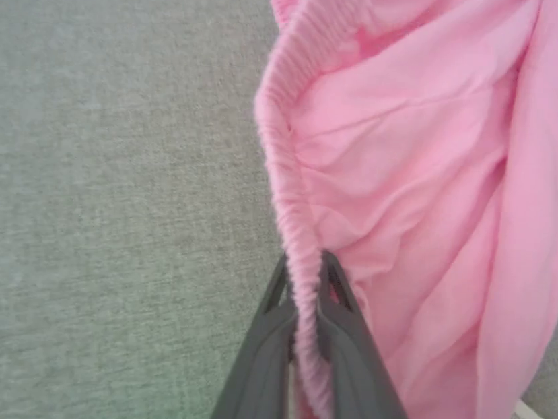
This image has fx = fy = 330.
Q: Answer this for the image: pixel (262, 159) closer to the camera than pixel (157, 378)? (Y/N)
A: N.
Q: Distance of pixel (77, 280) from the lens? Roughly is fine.
A: 113 millimeters.
Q: Depth reading at pixel (38, 394)? Roughly is fine.
A: 100 millimeters from the camera.
Q: Less than 300 millimeters from the camera: is that where pixel (553, 87) is? (Y/N)
A: Y.
